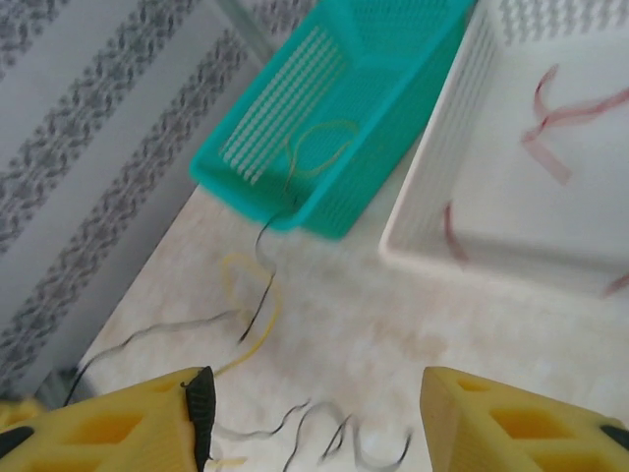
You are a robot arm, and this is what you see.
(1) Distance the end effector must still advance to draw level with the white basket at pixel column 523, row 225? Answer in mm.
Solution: 257
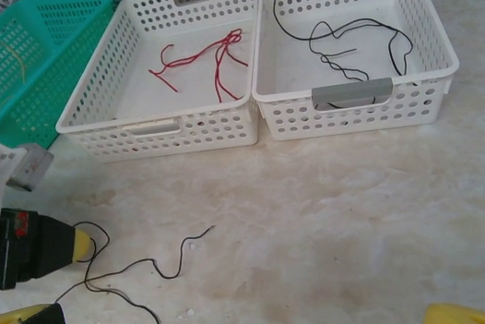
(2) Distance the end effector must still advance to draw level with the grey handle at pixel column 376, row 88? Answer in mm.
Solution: 298
